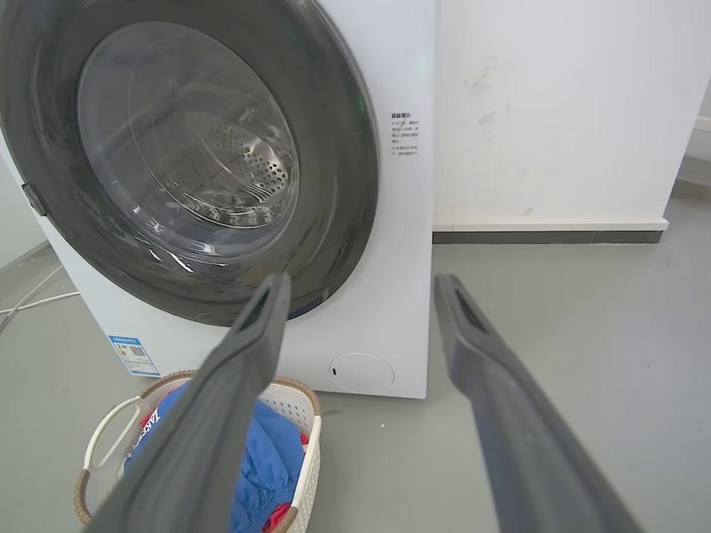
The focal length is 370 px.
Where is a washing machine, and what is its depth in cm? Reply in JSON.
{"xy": [210, 124], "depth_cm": 47.1}
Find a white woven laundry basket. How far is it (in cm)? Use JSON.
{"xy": [289, 397], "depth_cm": 58.2}
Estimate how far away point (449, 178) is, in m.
1.046
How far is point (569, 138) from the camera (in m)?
0.939
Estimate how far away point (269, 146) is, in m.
0.473
